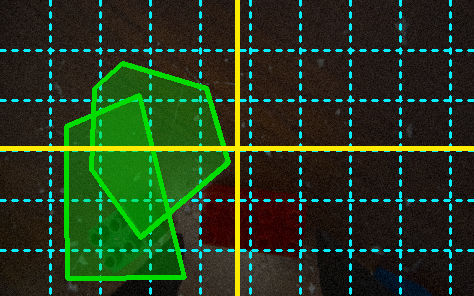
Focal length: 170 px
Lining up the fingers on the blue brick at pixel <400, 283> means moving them 9.9 centimeters right and 3.2 centimeters down.
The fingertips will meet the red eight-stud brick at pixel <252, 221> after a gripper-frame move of 0.4 centimeters right, 0.7 centimeters up and 0.9 centimeters forward.
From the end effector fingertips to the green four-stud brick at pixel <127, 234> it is 7.8 centimeters.
